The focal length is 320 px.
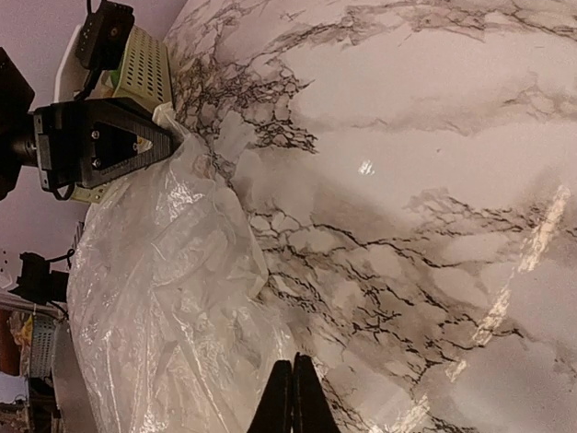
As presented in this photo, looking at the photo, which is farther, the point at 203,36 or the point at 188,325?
the point at 203,36

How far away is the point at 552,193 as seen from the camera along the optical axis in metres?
0.099

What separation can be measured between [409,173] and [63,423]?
3.247ft

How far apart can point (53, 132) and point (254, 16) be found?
0.240 m

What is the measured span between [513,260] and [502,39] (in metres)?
0.112

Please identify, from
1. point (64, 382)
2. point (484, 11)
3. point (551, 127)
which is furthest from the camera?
point (64, 382)

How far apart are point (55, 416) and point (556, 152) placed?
1095 mm

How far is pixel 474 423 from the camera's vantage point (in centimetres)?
9.7

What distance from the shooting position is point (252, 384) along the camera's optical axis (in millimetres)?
177

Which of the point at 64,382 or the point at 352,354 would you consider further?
the point at 64,382

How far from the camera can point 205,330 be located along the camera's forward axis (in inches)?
7.63

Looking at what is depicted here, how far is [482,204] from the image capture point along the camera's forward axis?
120 mm

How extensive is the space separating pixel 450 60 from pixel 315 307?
15.4cm

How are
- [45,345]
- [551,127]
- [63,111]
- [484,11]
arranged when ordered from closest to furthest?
[551,127] → [484,11] → [63,111] → [45,345]

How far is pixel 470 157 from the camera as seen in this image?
12.7cm

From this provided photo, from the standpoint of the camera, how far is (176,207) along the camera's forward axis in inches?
8.41

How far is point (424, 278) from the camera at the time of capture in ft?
0.430

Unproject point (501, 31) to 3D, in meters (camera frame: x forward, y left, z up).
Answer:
(0.121, -0.113, 0.097)

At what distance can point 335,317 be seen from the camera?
157mm

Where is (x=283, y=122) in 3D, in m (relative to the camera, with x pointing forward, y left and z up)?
(0.221, 0.003, 0.067)

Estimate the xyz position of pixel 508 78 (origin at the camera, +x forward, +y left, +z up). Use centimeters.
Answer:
(11.8, -10.7, 6.6)

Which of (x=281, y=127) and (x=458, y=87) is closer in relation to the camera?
(x=458, y=87)

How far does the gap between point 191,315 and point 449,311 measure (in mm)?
157
